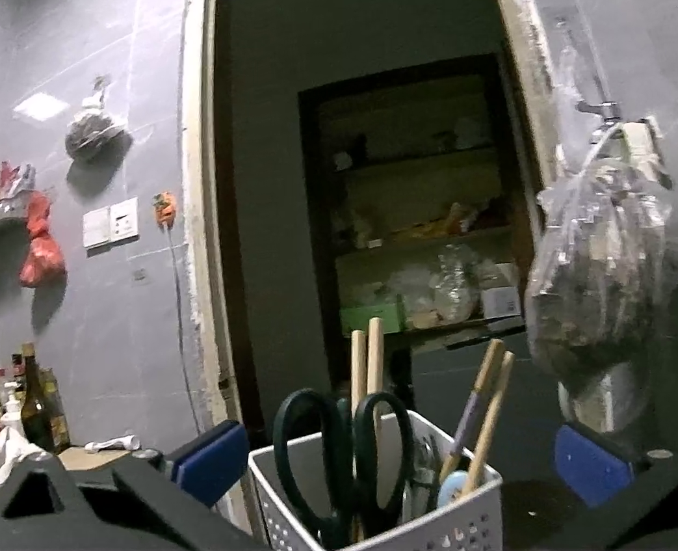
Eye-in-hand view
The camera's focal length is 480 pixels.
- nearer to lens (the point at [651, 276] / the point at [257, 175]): the point at [651, 276]
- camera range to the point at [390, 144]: 2.15 meters
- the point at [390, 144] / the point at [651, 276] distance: 1.81 meters
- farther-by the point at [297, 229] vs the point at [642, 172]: 1.61 meters
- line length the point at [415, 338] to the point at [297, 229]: 0.70 meters
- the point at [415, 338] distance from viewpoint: 2.01 meters
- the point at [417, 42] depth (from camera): 2.03 meters
